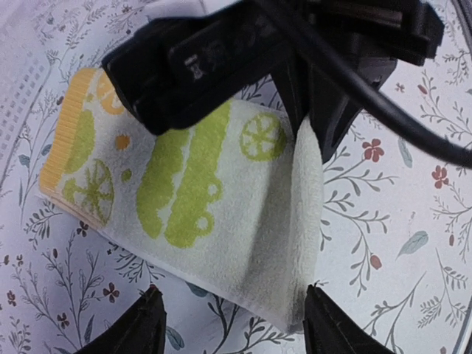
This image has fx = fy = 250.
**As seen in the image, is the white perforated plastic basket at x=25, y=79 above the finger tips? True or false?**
True.

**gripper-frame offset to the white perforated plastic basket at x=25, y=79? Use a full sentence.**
Using the gripper's own axes, the move from the fingertips to the white perforated plastic basket at x=25, y=79 is 22.0cm left, 9.5cm up and 15.0cm forward.

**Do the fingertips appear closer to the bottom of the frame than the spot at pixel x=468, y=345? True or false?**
False.

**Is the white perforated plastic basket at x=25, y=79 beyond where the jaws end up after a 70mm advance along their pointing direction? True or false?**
True

